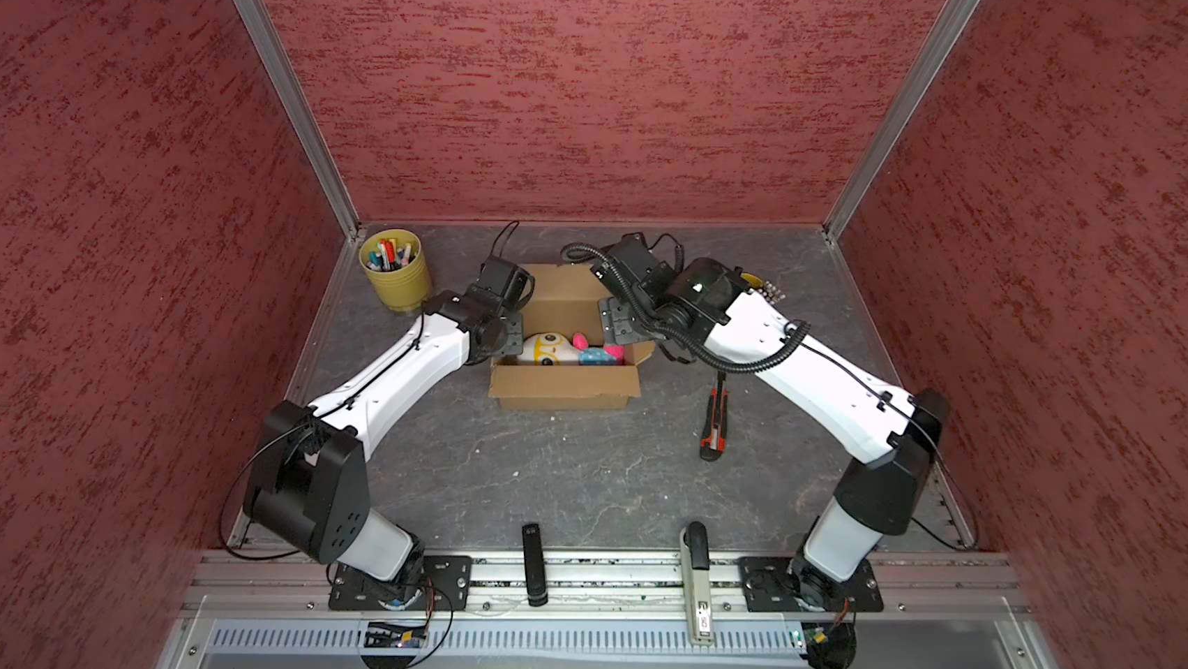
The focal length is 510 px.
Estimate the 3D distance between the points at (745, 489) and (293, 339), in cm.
91.5
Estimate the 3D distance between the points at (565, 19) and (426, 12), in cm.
23.9
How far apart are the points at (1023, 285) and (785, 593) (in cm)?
57.7
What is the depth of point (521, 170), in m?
1.139
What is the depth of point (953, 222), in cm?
89.3
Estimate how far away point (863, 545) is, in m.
0.558
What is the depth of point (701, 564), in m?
0.735
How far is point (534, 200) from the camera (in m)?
1.203
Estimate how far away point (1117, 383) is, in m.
0.624
